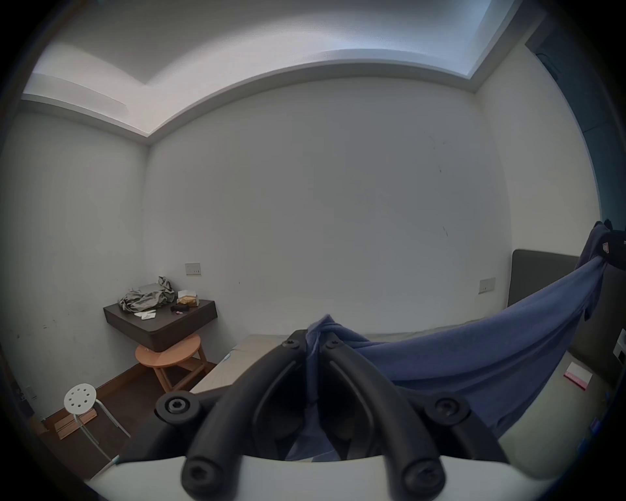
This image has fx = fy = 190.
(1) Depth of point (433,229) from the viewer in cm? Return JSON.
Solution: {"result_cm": 97.2}
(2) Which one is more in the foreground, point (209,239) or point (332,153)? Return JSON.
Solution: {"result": "point (332,153)"}
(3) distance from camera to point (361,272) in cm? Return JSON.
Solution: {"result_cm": 106.3}
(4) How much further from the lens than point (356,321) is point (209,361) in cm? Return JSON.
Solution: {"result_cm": 23.9}
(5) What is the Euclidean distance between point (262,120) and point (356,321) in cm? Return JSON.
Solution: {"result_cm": 151.7}
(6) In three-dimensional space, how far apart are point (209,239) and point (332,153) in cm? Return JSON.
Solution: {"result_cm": 102.8}
